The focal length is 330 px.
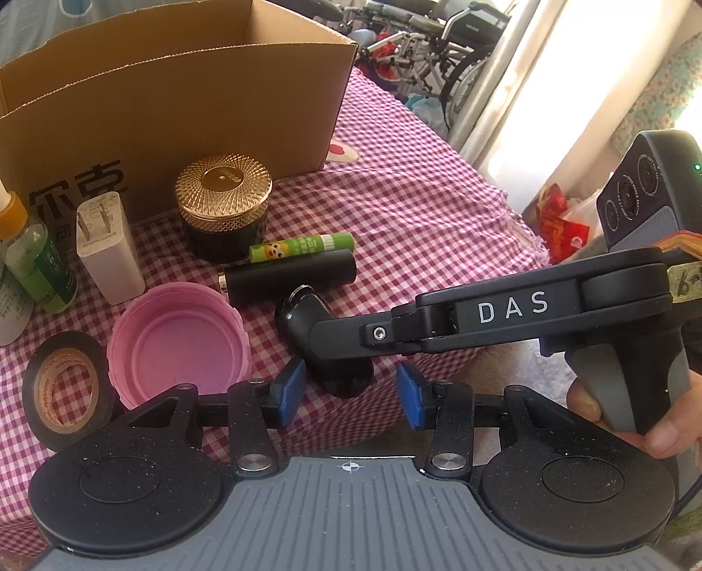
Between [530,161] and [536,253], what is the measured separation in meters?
0.902

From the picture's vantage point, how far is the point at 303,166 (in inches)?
9.38

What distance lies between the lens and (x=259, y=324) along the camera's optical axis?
17.2 centimetres

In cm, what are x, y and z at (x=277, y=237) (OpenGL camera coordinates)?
(-4.9, 3.4, -20.8)

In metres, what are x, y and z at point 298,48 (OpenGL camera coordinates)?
(-0.031, 0.137, -0.149)

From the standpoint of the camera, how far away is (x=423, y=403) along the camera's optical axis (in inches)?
3.79

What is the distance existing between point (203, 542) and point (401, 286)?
0.188 meters

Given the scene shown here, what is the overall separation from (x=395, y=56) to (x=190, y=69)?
1.089 meters

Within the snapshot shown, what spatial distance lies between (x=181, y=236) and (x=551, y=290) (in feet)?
0.658

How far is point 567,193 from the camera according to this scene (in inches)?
44.26

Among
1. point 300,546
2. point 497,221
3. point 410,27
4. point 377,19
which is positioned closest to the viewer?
point 300,546

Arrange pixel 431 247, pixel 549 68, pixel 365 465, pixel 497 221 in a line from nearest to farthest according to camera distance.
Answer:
pixel 365 465 → pixel 431 247 → pixel 497 221 → pixel 549 68

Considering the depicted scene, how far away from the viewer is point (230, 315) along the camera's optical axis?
0.150 m

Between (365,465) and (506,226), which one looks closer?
(365,465)

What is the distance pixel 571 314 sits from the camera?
72 millimetres

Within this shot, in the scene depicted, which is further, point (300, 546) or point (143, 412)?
point (143, 412)

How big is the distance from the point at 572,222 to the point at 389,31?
3.862 ft

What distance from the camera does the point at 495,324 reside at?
3.22 inches

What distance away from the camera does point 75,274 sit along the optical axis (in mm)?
153

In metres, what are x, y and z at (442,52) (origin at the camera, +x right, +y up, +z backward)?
(0.328, 0.871, -0.944)

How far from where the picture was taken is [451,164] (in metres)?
0.316

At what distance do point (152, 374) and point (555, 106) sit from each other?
116.7cm

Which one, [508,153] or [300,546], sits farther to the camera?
[508,153]
